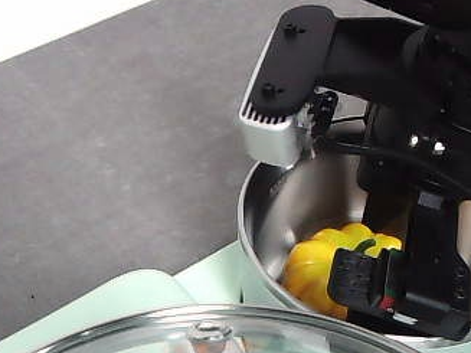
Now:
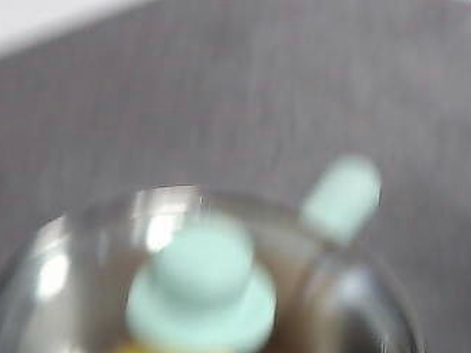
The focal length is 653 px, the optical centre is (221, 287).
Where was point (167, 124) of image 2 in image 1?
hidden
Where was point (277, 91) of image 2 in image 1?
hidden
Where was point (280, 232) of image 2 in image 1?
hidden
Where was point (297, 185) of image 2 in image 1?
hidden
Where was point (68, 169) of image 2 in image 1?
hidden
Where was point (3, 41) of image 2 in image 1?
out of view
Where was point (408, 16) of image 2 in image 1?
out of view
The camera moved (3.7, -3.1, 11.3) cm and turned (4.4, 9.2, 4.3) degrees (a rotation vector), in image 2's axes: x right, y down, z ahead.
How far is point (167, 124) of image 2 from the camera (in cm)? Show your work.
Same point in image 1: hidden, so can't triangulate
Estimated depth ≈ 56.3 cm
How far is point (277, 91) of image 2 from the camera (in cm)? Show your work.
Same point in image 1: hidden, so can't triangulate
Estimated depth ≈ 60.5 cm
